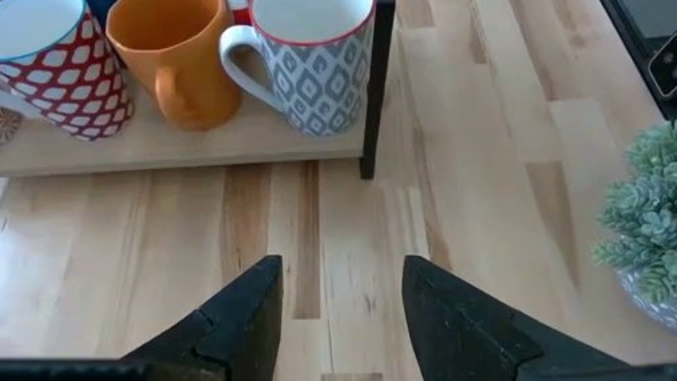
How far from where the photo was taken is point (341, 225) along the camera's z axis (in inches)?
14.66

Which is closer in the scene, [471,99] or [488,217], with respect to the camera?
[488,217]

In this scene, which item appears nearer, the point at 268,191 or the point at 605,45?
the point at 268,191

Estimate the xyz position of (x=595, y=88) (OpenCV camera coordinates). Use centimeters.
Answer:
(25.3, -10.1, 44.5)

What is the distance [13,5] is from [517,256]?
43.7 centimetres

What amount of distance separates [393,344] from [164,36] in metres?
0.307

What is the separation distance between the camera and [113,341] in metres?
0.324

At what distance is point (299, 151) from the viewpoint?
0.364m

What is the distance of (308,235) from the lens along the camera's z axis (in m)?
0.369

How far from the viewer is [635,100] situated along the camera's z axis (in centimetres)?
43.4

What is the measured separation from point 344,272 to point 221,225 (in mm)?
116

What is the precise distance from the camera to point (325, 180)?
1.307 ft

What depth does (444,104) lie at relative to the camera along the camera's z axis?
0.442 m

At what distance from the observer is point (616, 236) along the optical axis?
357 mm

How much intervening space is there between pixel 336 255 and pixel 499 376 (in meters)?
0.296

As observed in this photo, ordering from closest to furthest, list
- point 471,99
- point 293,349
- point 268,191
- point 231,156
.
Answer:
1. point 293,349
2. point 231,156
3. point 268,191
4. point 471,99

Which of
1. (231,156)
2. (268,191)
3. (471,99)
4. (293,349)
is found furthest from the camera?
(471,99)

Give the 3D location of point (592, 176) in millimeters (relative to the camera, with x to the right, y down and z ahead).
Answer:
(220, -12, 389)

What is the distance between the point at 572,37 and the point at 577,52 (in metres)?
0.023

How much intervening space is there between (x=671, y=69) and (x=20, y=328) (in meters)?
0.603

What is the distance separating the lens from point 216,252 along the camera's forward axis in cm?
36.3

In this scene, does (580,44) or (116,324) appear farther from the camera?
(580,44)

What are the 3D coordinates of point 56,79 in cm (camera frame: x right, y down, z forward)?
(-20.7, -8.2, 30.2)
